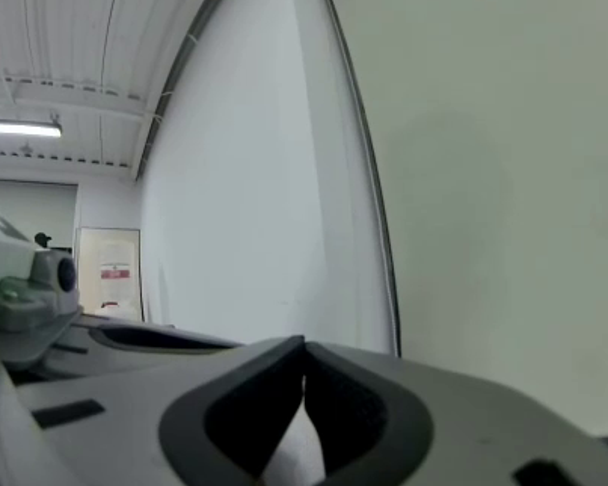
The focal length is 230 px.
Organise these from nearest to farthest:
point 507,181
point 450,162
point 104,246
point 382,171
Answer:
point 507,181
point 450,162
point 382,171
point 104,246

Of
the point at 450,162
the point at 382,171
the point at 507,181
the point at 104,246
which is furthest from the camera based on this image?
the point at 104,246

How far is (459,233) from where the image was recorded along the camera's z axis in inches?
13.72

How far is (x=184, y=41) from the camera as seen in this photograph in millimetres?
1148

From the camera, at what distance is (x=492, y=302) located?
12.14 inches

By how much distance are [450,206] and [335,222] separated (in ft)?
0.687

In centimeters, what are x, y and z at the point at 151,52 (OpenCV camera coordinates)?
(-121.6, -147.9, 123.1)

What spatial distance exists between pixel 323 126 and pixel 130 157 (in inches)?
146.88

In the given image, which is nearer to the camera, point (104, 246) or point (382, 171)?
point (382, 171)

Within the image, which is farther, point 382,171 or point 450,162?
point 382,171

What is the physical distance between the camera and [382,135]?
44.6 centimetres

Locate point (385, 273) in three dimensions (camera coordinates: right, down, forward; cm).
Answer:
(16.9, 6.6, 45.9)

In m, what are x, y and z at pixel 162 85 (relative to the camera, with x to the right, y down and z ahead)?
(-1.196, -1.295, 1.456)

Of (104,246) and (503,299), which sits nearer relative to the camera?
(503,299)

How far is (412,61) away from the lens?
0.369m

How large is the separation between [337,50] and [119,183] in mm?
4019

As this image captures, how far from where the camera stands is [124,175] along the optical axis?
9.950 ft

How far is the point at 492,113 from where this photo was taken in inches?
11.04

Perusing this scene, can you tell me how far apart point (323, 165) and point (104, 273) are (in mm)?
1563

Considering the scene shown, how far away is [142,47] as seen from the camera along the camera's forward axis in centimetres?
116.3

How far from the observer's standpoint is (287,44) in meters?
0.393

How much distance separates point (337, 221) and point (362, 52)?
1.530 feet

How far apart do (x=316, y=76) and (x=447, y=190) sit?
333 mm
